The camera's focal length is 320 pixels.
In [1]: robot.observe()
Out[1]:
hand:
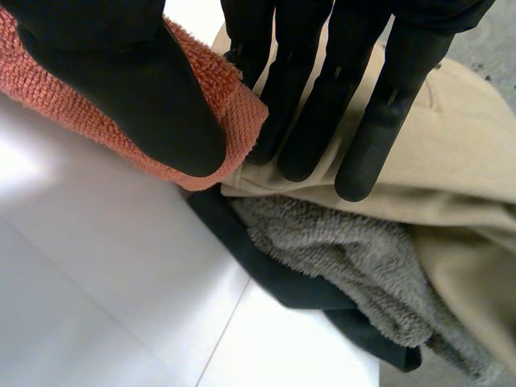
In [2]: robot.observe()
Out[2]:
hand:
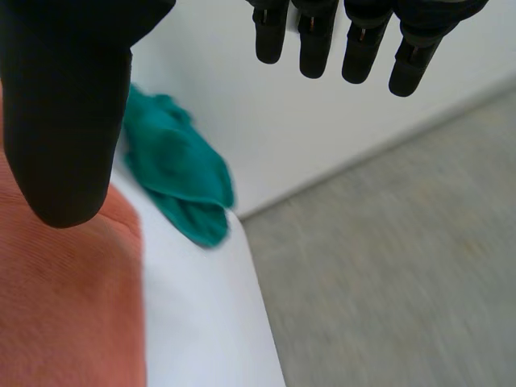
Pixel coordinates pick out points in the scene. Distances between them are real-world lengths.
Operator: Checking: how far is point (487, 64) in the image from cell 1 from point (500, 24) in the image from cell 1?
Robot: 0.054 metres
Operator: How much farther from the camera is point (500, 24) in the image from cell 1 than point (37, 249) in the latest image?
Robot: 0.267 metres
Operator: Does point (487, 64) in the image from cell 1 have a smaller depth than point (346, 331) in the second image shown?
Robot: yes
